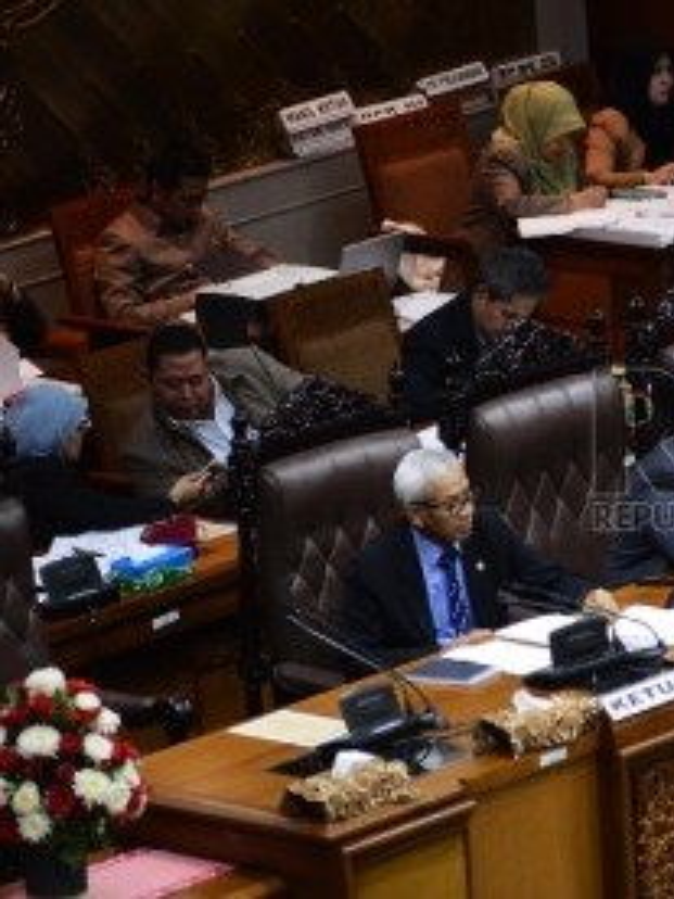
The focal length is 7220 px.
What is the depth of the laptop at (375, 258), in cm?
2219.0
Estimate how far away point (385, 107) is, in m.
24.559
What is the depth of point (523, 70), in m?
25.515
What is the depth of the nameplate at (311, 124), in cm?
2423.5
